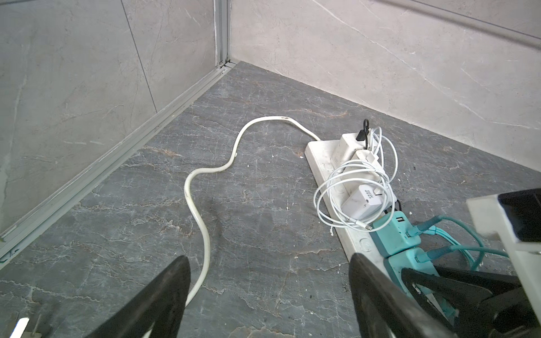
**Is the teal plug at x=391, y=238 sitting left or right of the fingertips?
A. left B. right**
B.

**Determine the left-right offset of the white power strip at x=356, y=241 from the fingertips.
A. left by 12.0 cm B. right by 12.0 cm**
B.

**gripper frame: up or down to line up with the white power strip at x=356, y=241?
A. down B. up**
A.

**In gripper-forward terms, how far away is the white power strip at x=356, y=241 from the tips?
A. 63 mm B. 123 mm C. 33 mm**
B.

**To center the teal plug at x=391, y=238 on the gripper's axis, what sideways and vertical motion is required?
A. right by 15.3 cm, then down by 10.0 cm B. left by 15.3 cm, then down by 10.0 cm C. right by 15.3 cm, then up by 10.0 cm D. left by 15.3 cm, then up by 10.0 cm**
A.

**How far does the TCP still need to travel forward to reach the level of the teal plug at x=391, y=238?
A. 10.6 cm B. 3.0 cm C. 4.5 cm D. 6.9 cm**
A.

